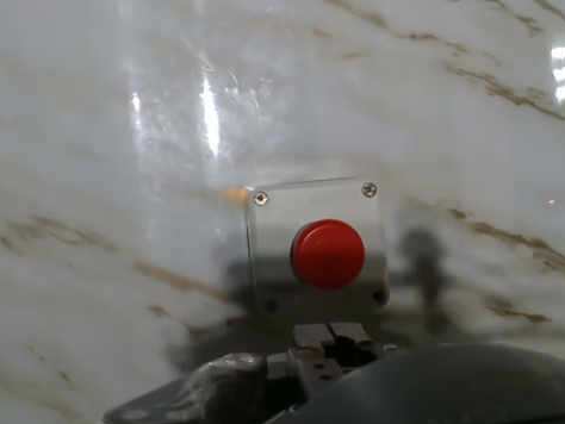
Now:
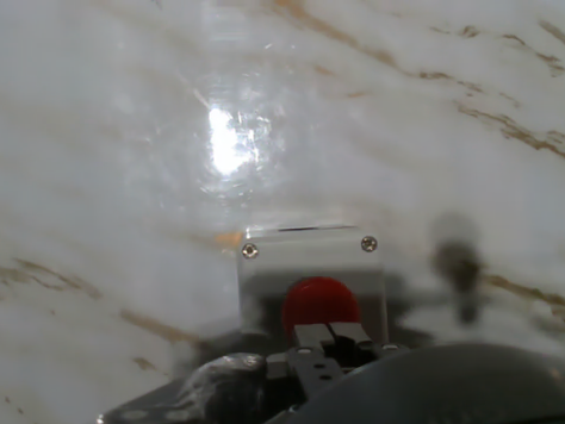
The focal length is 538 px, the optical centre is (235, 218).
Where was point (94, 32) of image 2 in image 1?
out of view
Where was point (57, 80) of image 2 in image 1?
[68, 44]
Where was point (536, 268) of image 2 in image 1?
[517, 215]
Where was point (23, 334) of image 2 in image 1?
[42, 287]
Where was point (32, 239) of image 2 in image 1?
[49, 198]
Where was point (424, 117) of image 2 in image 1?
[415, 76]
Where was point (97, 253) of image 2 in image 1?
[110, 209]
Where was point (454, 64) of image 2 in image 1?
[442, 26]
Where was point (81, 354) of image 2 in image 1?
[98, 304]
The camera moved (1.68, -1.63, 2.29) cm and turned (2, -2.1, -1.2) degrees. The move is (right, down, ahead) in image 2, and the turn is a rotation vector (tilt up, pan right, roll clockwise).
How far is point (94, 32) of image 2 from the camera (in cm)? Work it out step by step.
In image 1: out of view, so can't triangulate
Depth by eye ≈ 33.1 cm
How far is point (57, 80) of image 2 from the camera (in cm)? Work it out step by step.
In image 1: (68, 44)
Lens distortion: small
With the camera's turn undone = (68, 44) rotated by (-2, 2.1, 1.2) degrees = (94, 63)
Shift in x = 94 - 57 = 37 px
Pixels from centre = 94 - 235 = -141 px
Depth = (focal length × move right - pixels from centre × move ahead) / shift = (538 × 1.68 - (-141) × 2.29) / 37 = (903.84 - (-322.89)) / 37 = 1226.73 / 37 = 33.2 cm
